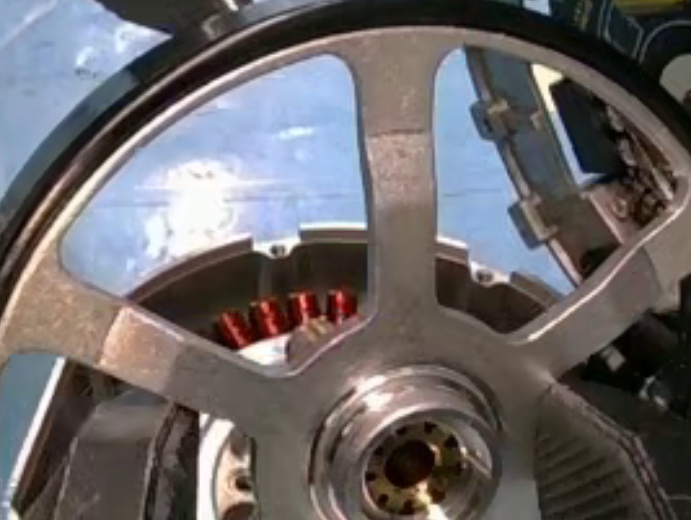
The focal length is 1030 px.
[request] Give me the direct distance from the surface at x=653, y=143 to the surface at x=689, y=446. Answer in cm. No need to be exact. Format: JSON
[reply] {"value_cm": 4}
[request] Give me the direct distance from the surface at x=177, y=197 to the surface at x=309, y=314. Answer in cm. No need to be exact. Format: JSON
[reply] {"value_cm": 7}
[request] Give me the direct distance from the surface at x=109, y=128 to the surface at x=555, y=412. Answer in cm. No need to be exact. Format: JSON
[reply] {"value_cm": 5}
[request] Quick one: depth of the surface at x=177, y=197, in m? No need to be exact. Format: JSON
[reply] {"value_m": 0.23}
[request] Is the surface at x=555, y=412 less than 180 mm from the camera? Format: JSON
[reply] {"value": true}
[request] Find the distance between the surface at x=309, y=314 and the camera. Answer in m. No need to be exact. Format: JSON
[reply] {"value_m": 0.17}
